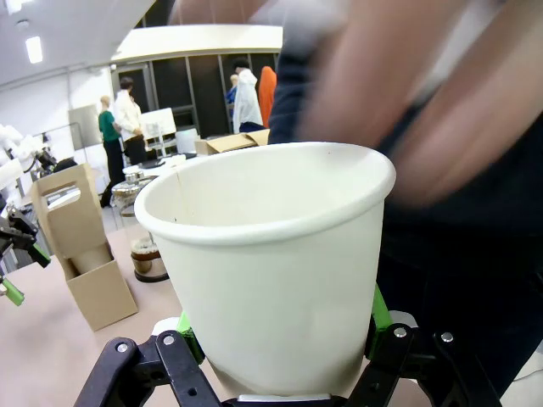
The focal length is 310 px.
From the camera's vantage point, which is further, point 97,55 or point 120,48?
point 120,48

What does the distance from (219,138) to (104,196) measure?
2986 millimetres

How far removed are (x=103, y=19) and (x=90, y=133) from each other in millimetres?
2838

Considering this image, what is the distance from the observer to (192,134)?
4532 millimetres

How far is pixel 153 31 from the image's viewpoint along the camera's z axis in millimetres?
5293

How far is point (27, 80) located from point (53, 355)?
632.7 centimetres

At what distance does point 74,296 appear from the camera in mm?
356

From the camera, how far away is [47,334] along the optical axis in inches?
14.43

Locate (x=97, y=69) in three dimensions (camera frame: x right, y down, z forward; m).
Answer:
(-3.474, -2.802, 5.042)

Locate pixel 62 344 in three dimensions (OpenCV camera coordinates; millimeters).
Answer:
(-304, 196, 347)

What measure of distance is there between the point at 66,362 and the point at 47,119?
618.8cm

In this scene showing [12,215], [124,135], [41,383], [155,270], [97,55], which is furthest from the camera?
[97,55]

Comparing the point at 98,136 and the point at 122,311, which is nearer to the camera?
the point at 122,311

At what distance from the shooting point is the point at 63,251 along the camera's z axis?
0.410 meters

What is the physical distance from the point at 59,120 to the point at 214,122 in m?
3.374

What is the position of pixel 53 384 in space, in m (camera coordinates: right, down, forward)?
(-0.273, 0.219, 0.272)

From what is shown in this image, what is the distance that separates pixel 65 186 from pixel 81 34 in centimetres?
432.5

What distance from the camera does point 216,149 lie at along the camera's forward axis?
1723 mm

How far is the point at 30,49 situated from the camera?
9.251ft

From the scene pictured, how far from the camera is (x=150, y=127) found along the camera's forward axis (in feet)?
15.012

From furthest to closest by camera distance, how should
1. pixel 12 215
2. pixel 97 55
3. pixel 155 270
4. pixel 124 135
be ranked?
pixel 97 55
pixel 124 135
pixel 155 270
pixel 12 215

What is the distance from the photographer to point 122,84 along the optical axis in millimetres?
3736

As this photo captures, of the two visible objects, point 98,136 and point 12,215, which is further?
point 98,136
